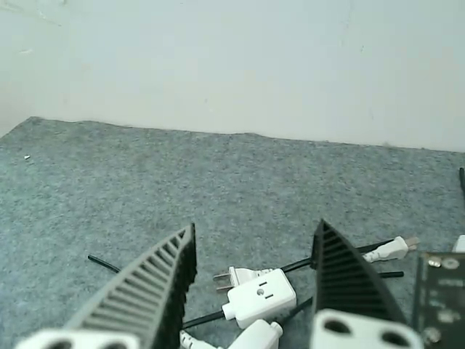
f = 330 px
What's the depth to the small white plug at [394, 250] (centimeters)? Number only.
28.8
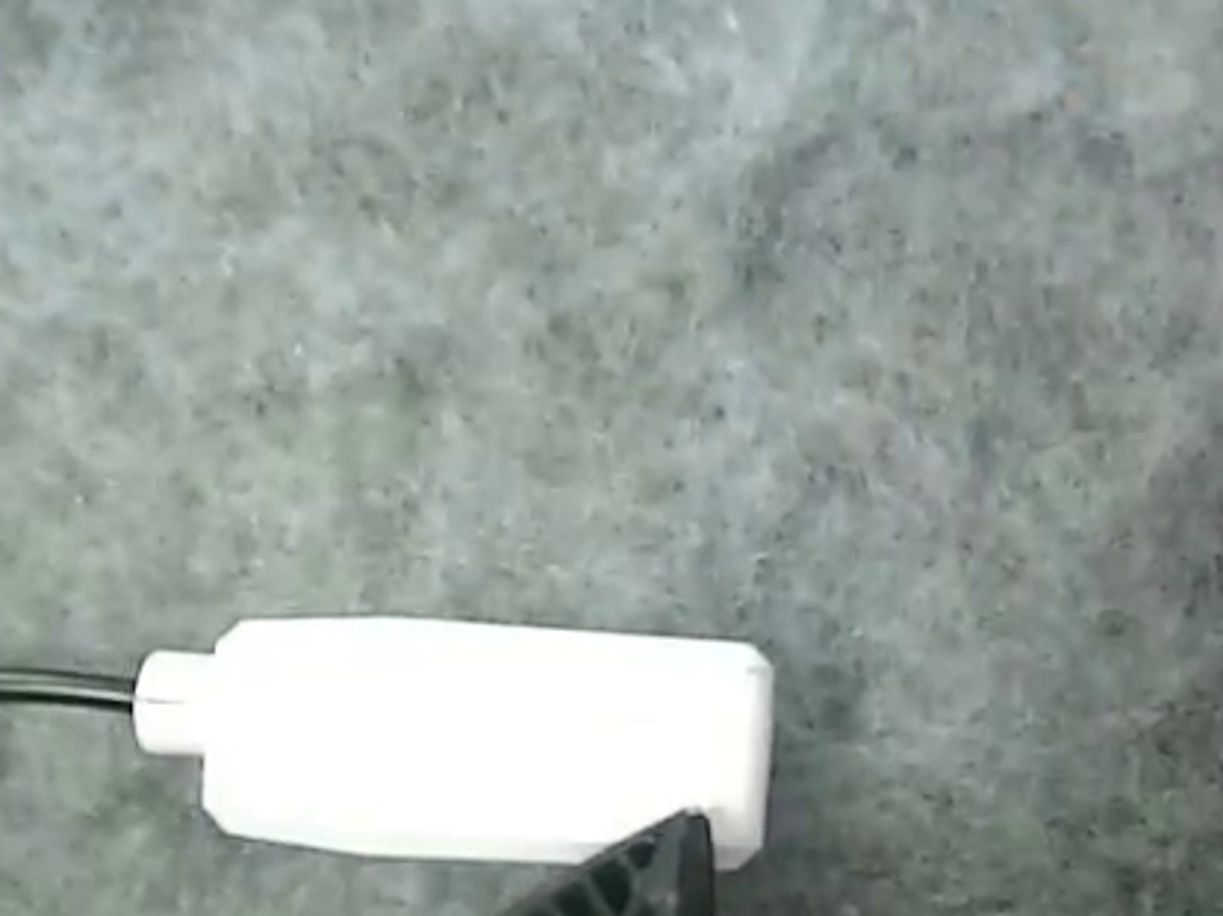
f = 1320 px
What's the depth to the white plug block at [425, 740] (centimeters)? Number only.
13.2
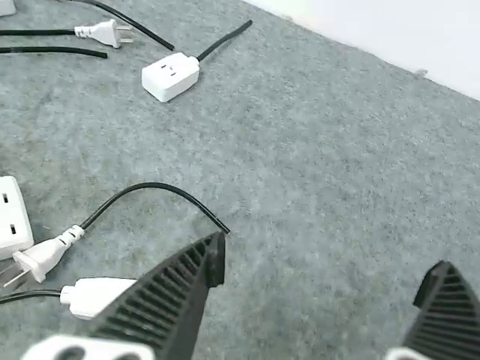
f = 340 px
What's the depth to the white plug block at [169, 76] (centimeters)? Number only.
30.3
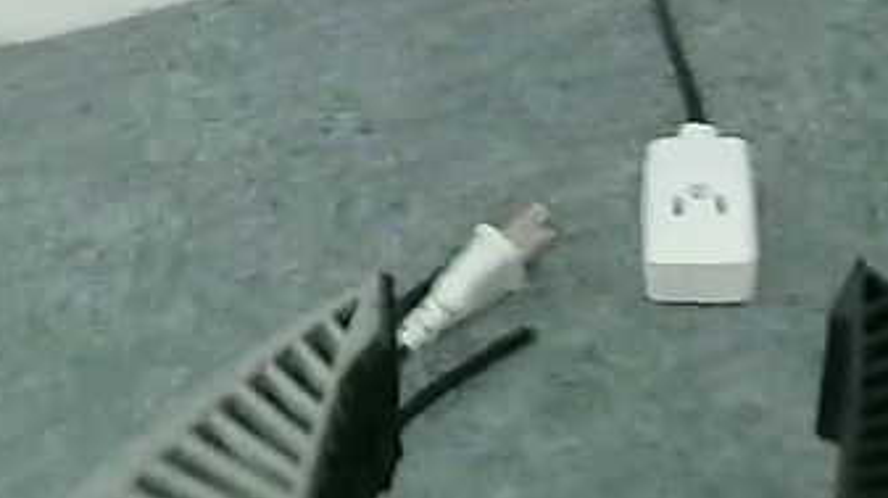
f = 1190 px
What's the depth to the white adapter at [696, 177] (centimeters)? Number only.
33.7
